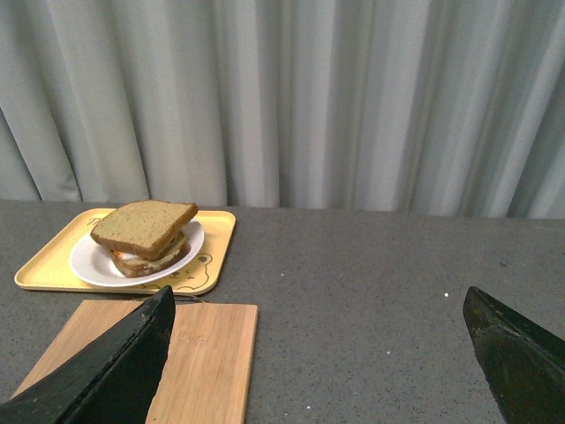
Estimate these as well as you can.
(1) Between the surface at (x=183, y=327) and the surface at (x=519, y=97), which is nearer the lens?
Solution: the surface at (x=183, y=327)
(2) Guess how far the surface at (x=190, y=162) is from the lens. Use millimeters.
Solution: about 683 millimetres
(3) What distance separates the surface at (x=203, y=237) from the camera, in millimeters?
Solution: about 558 millimetres
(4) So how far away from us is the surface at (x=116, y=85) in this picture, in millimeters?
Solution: about 615 millimetres
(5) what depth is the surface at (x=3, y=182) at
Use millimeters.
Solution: about 738 millimetres
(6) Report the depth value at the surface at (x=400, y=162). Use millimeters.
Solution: about 671 millimetres
